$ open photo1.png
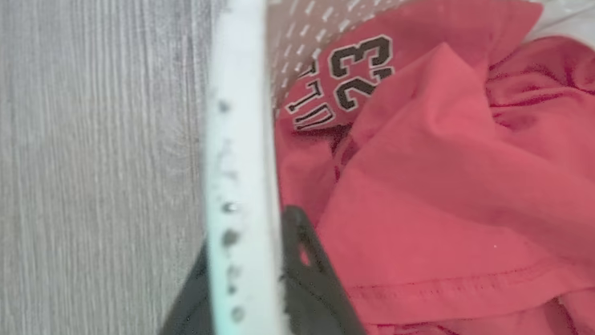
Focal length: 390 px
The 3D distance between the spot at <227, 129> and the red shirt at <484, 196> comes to 5.4 inches.
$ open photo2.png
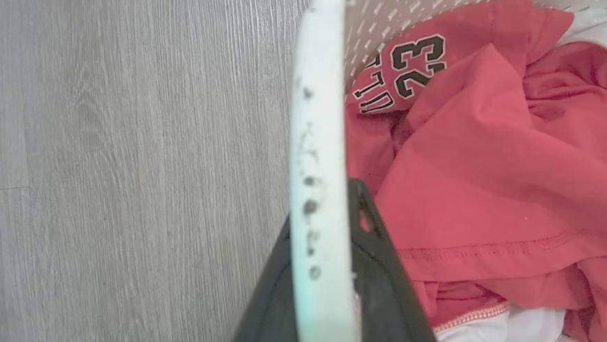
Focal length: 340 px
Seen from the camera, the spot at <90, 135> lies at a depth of 15.5 inches.
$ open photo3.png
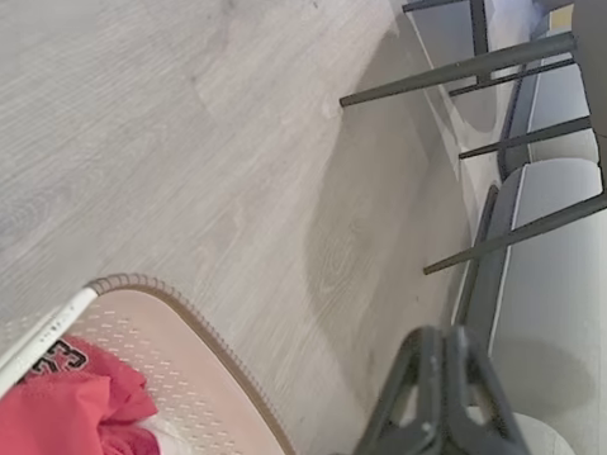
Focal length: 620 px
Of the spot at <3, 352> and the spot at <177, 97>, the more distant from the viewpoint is the spot at <177, 97>.
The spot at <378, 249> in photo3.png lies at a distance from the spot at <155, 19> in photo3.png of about 20.4 inches.
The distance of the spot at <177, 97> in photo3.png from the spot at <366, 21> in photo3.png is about 23.9 inches.
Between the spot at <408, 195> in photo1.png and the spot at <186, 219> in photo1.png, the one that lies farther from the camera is the spot at <186, 219> in photo1.png.
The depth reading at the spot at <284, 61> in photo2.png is 15.3 inches.
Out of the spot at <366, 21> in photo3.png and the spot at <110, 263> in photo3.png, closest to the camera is the spot at <110, 263> in photo3.png.
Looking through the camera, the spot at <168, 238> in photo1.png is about 8.6 inches away.
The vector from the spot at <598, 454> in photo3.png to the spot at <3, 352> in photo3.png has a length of 33.5 inches.
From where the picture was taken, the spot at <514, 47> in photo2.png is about 6.0 inches away.
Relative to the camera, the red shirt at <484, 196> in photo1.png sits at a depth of 6.6 inches.
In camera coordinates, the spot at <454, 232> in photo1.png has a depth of 6.8 inches.
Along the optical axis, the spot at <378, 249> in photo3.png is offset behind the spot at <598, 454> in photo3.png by 8.1 inches.
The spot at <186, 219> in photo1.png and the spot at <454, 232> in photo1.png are 5.6 inches apart.
